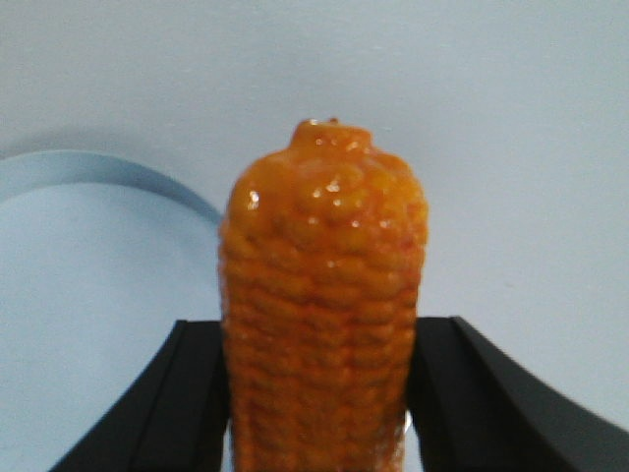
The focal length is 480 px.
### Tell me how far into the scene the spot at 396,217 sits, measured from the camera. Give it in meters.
Roughly 0.094 m.

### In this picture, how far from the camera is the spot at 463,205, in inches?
Roughly 8.8 in.

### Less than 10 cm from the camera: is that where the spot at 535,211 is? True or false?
False.

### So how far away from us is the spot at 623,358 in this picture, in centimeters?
Roughly 22.7 cm.

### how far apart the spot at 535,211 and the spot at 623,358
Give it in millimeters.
Roughly 80 mm.

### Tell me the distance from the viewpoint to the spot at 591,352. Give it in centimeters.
Roughly 22.6 cm.

